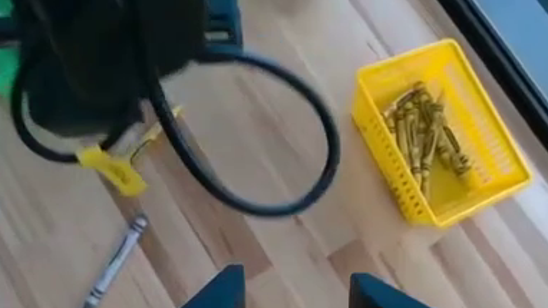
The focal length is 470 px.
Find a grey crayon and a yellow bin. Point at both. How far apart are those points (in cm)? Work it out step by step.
Grey crayon: pixel (137, 228), depth: about 38.6 cm
Yellow bin: pixel (433, 65), depth: about 44.9 cm
Gap in the image plane: about 31.1 cm
Depth gap = 44.9 - 38.6 = 6.3 cm
Straight-line distance = sqrt(gap in the image plane^2 + depth gap^2) = sqrt(31.1^2 + 6.3^2) = 31.7 cm
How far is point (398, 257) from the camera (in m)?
0.429
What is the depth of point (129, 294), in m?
0.375
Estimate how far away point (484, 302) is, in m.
0.434
